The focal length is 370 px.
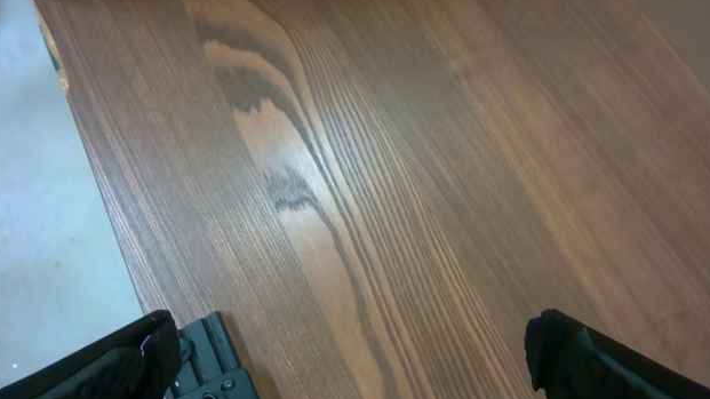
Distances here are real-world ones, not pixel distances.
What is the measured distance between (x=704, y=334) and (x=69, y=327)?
2.146 ft

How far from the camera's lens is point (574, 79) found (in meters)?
0.51

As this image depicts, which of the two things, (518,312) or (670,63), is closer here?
(518,312)

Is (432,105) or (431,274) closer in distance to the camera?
(431,274)

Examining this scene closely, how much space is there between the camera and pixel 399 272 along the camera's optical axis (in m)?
0.38

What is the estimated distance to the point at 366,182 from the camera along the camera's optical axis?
407mm

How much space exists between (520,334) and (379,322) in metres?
0.15

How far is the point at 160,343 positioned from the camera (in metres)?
0.09

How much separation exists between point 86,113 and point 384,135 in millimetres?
316

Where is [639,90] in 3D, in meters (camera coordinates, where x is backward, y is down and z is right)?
(-0.525, -0.157, 0.411)

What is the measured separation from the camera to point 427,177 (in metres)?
0.42

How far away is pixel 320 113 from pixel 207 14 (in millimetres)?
188

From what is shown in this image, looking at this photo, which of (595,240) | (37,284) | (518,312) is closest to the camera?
(37,284)

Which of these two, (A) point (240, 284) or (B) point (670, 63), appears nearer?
(A) point (240, 284)

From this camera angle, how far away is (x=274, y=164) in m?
0.40

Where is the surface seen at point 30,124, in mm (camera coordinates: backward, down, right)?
(-372, -75, -325)

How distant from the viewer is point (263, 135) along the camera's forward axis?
40.6 cm

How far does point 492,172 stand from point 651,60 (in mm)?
355

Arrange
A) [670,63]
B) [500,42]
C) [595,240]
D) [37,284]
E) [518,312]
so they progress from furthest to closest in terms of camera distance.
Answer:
1. [670,63]
2. [500,42]
3. [595,240]
4. [518,312]
5. [37,284]

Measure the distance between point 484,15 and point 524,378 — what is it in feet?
1.54

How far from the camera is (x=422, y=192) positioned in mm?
414

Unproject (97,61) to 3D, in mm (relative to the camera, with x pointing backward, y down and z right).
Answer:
(-405, -151, -281)

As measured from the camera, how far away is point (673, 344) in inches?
15.88
